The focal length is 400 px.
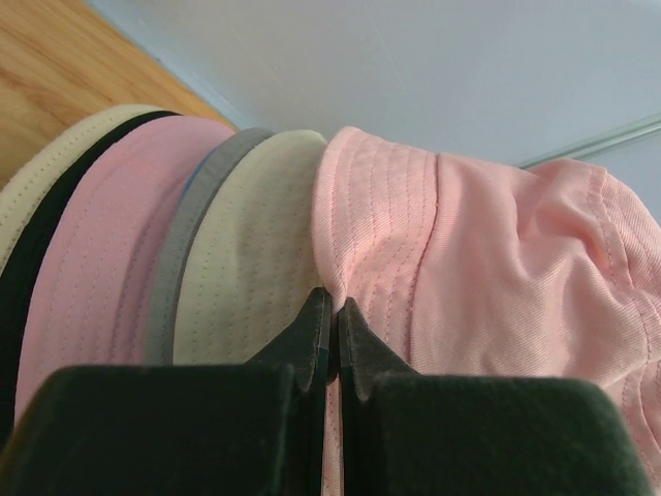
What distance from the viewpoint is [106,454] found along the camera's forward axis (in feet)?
0.10

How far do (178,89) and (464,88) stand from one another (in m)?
0.43

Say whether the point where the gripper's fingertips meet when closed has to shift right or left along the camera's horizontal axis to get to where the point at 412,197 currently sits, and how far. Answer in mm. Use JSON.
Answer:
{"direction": "right", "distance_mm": 31}

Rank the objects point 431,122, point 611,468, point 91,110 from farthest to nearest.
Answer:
point 431,122 → point 91,110 → point 611,468

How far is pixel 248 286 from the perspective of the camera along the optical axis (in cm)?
14.2

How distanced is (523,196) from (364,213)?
8.9cm

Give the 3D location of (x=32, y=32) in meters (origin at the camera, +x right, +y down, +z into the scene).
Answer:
(-0.246, -0.177, 0.322)

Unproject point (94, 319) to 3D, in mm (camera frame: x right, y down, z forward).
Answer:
(-82, 23, 135)

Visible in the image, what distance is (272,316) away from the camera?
140 millimetres

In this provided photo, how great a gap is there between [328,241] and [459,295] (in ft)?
0.19

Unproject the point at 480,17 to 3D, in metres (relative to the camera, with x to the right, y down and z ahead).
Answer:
(0.186, -0.304, 0.517)

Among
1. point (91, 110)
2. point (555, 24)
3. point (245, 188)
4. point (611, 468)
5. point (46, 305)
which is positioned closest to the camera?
point (611, 468)

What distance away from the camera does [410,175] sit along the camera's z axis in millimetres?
168

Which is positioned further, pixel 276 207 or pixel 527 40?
pixel 527 40

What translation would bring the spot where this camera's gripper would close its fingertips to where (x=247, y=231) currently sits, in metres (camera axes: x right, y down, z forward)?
(-0.032, -0.026, 0.000)

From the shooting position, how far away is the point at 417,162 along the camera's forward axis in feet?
0.57

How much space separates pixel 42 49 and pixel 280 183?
1.010 feet

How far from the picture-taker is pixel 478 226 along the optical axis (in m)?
0.17

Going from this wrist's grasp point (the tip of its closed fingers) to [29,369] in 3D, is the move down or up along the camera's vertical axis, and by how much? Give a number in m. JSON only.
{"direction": "down", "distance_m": 0.018}

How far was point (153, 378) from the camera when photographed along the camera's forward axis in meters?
0.03

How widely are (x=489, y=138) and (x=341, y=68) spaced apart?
36.5cm

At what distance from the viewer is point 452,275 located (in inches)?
6.38

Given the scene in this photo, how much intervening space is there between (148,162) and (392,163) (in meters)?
0.10

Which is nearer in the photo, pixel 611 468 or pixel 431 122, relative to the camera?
pixel 611 468

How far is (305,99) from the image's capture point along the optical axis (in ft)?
1.96

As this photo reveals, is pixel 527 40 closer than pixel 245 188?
No

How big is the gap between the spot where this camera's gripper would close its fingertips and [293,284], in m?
0.02
